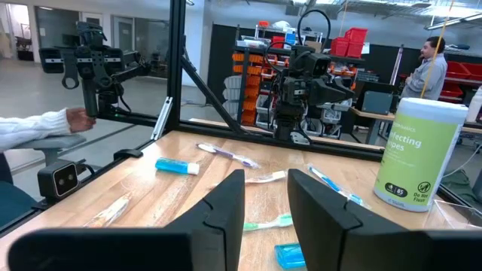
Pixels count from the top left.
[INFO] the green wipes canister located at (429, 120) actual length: 214 millimeters
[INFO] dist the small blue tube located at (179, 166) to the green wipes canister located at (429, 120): 482 millimeters
